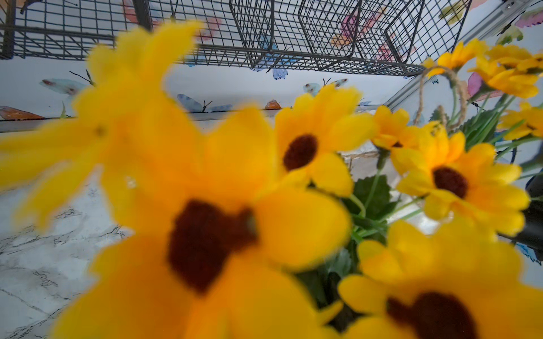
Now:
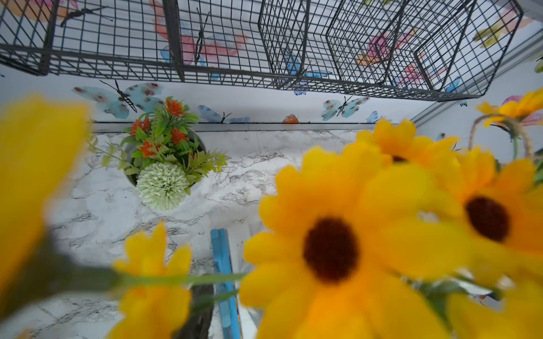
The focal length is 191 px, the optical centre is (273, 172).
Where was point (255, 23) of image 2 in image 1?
[227, 3]
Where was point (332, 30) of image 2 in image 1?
[304, 10]
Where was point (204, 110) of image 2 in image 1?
[184, 99]
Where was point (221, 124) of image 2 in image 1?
[202, 113]
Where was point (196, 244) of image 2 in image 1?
hidden
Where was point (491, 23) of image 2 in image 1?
[452, 2]
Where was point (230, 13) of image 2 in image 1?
out of view
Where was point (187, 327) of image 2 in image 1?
on the gripper
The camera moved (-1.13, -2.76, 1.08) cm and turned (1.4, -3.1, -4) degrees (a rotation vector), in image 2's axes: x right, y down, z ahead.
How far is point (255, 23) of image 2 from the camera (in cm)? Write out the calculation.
Match in image 1: (227, 3)
Lens distortion: small, but non-square pixels can throw off triangulation
Depth ≈ 30.4 cm
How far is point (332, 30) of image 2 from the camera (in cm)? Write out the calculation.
Match in image 1: (304, 10)
Lens distortion: small, but non-square pixels can throw off triangulation
Depth ≈ 33.1 cm
